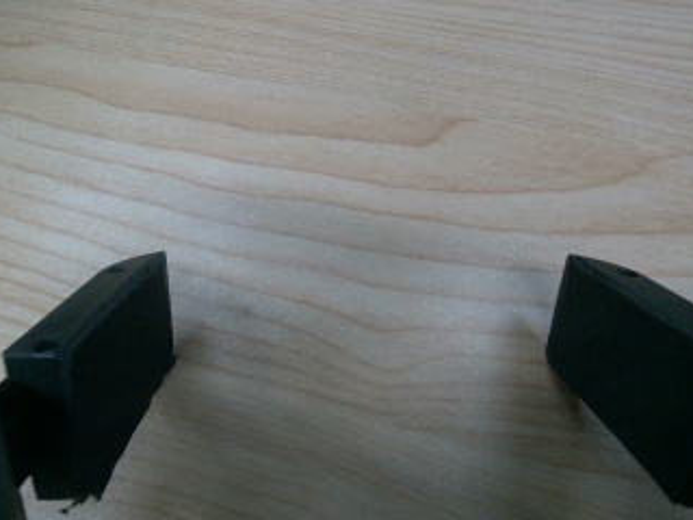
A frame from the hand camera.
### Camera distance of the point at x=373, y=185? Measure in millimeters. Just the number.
122

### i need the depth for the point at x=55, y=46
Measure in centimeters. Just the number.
14.1

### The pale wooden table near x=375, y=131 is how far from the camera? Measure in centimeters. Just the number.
13.1

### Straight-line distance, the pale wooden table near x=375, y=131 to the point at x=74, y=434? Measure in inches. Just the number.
4.0

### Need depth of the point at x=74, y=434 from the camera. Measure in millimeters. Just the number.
58

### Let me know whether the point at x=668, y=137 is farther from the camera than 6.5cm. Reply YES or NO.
YES.

